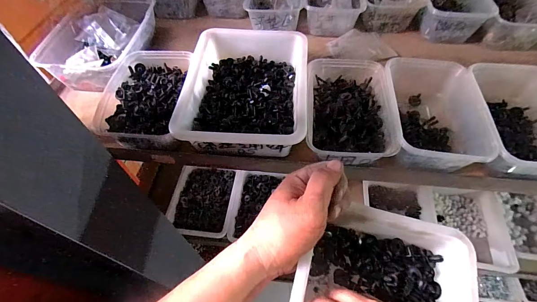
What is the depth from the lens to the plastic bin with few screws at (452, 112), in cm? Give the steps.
Opposite edges: (386, 63), (497, 155)
Actual size parallel to the image plane ~ 20.3 cm
Apparent size = sqrt((497 - 386)**2 + (155 - 63)**2) = 144 px
Focal length ~ 280 px
Distance from the camera = focal length * actual size / apparent size = 280 * 20.3 / 144 = 39.5 cm
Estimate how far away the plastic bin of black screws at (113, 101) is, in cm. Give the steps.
Opposite edges: (94, 131), (192, 53)
Actual size parallel to the image plane ~ 19.0 cm
Apparent size = sqrt((192 - 94)**2 + (131 - 53)**2) = 125 px
Distance from the camera = focal length * actual size / apparent size = 280 * 19.0 / 125 = 42.6 cm
